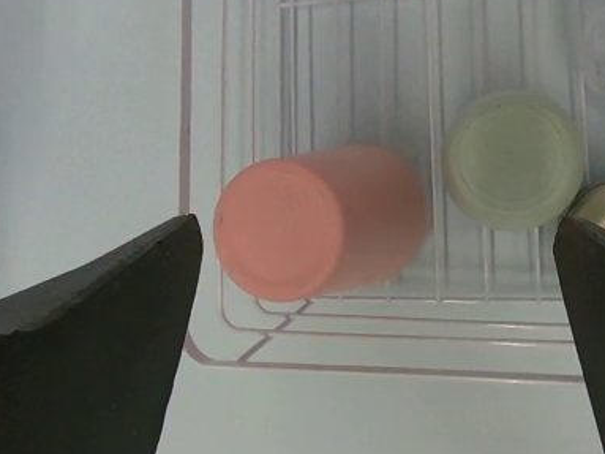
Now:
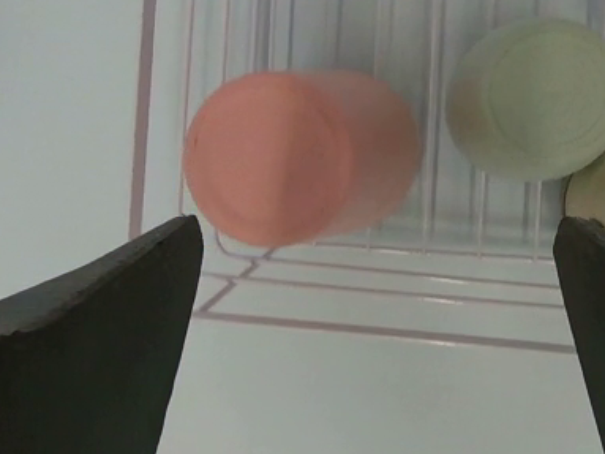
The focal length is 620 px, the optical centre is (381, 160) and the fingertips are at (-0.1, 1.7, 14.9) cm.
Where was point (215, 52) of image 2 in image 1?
[246, 140]
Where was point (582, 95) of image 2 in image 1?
[537, 156]
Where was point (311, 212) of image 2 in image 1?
[317, 269]
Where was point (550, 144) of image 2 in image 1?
[513, 200]
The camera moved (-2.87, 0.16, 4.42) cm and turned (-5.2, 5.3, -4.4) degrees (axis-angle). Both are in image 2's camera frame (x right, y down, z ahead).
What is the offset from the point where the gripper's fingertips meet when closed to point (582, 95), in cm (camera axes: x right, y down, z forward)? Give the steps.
In image 1: (537, 156)
Lens distortion: small
Without the rotation = (537, 156) rotated by (5.2, -5.3, 4.4) degrees = (480, 110)
Parallax in x = 480 - 582 = -102 px
Pixels from centre = 480 - 381 = 99 px
Depth = (focal length * move right - pixels from centre * move ahead) / parallax = (620 * (-2.87) - 99 * 4.42) / (-102) = (-1779.4 - 437.58) / (-102) = -2216.98 / (-102) = 21.7 cm
Right of the camera = (x - centre x) * depth / focal length = (582 - 381) * 21.7 / 620 = 7.0 cm
Down from the camera = (y - centre y) * depth / focal length = (95 - 160) * 21.7 / 620 = -2.3 cm
Offset = (right, down, depth) - fingertips = (7.0, -2.3, 21.7) - (-0.1, 1.7, 14.9) = (7.1, -4.0, 6.8) cm
If I closed now, would that point be between the fingertips? no
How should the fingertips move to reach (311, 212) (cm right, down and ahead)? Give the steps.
In image 1: (317, 269)
Lens distortion: small
Without the rotation = (317, 269) rotated by (5.2, -5.3, 4.4) degrees = (253, 205)
Parallax in x = 253 - 311 = -58 px
Pixels from centre = 253 - 381 = -128 px
Depth = (focal length * move right - pixels from centre * move ahead) / parallax = (620 * (-2.87) - (-128) * 4.42) / (-58) = (-1779.4 - (-565.76)) / (-58) = -1213.64 / (-58) = 20.9 cm
Right of the camera = (x - centre x) * depth / focal length = (311 - 381) * 20.9 / 620 = -2.4 cm
Down from the camera = (y - centre y) * depth / focal length = (212 - 160) * 20.9 / 620 = 1.8 cm
Offset = (right, down, depth) - fingertips = (-2.4, 1.8, 20.9) - (-0.1, 1.7, 14.9) = (-2.3, 0.1, 6.0) cm
If I closed now, would that point be between the fingertips? no
